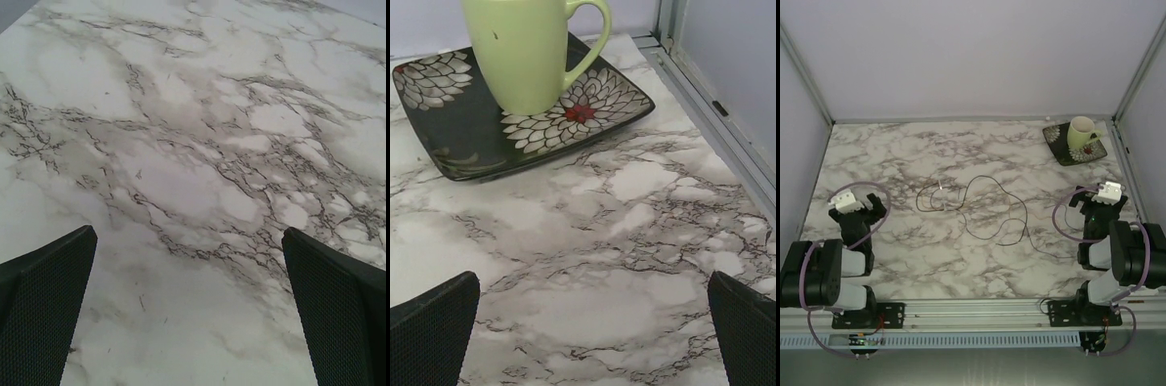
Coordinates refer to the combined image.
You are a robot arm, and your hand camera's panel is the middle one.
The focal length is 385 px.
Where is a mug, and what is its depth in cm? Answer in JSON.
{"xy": [525, 48], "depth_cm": 29.3}
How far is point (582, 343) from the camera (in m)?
0.23
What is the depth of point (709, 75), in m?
0.48
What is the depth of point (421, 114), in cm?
34.5
